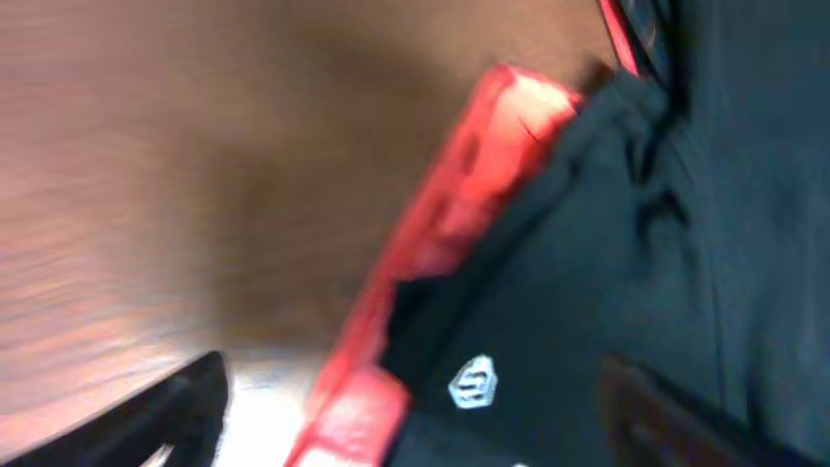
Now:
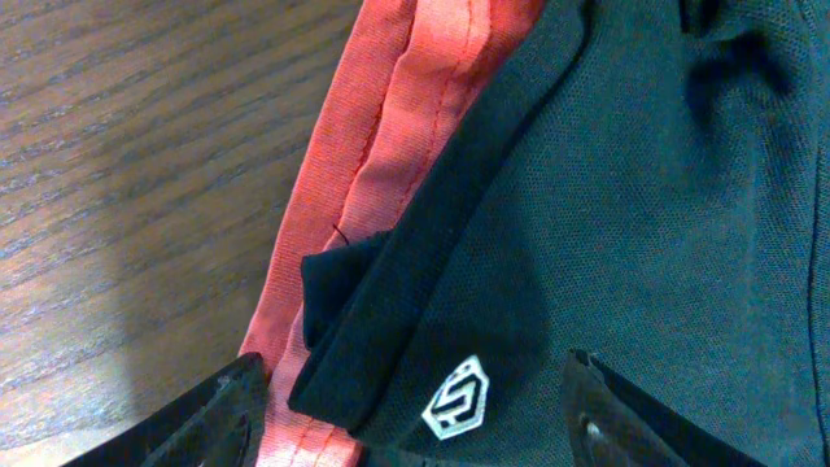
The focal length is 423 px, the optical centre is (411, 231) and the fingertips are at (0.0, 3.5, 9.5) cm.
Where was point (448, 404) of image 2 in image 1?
[465, 385]
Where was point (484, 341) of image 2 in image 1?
[495, 348]
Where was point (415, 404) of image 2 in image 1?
[444, 380]
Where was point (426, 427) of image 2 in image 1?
[450, 396]
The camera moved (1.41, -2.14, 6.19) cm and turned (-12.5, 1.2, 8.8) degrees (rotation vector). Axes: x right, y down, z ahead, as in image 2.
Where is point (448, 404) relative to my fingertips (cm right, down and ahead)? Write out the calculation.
In image 1: (465, 385)
Lens distortion: small
With the camera's turn undone = (465, 385) rotated by (12.5, -1.2, -8.8) degrees = (468, 278)
Parallax in y = 278 − 404 = -126 px
Pixels from centre = 278 − 231 = 47 px
Depth = (focal length × move down − pixels from centre × move ahead) ÷ parallax = (423 × (-2.14) − 47 × 6.19) ÷ (-126) = (-905.22 − 290.93) ÷ (-126) = -1196.15 ÷ (-126) = 9.5 cm
Right of the camera = (x − centre x) × depth ÷ focal length = (448 − 411) × 9.5 ÷ 423 = 0.8 cm
Down from the camera = (y − centre y) × depth ÷ focal length = (404 − 231) × 9.5 ÷ 423 = 3.9 cm
Offset = (right, down, depth) − fingertips = (0.8, 3.9, 9.5) − (0.0, 3.5, 9.5) = (0.8, 0.4, 0.0) cm
Between the fingers? yes
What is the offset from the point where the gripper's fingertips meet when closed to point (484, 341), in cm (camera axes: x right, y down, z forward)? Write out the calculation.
In image 1: (495, 348)
Lens distortion: small
With the camera's turn undone = (495, 348) rotated by (12.5, -1.2, -8.8) degrees = (493, 240)
Parallax in y = 240 − 341 = -101 px
Pixels from centre = 240 − 231 = 9 px
Depth = (focal length × move down − pixels from centre × move ahead) ÷ parallax = (423 × (-2.14) − 9 × 6.19) ÷ (-101) = (-905.22 − 55.71) ÷ (-101) = -960.93 ÷ (-101) = 9.5 cm
Right of the camera = (x − centre x) × depth ÷ focal length = (484 − 411) × 9.5 ÷ 423 = 1.6 cm
Down from the camera = (y − centre y) × depth ÷ focal length = (341 − 231) × 9.5 ÷ 423 = 2.5 cm
Offset = (right, down, depth) − fingertips = (1.6, 2.5, 9.5) − (0.0, 3.5, 9.5) = (1.6, -1.0, 0.0) cm
Between the fingers? yes
